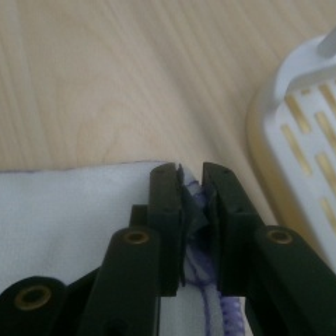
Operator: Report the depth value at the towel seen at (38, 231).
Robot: about 4.2 in
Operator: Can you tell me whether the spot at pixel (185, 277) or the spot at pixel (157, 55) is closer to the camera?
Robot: the spot at pixel (185, 277)
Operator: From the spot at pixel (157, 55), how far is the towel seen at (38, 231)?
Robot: about 3.5 in
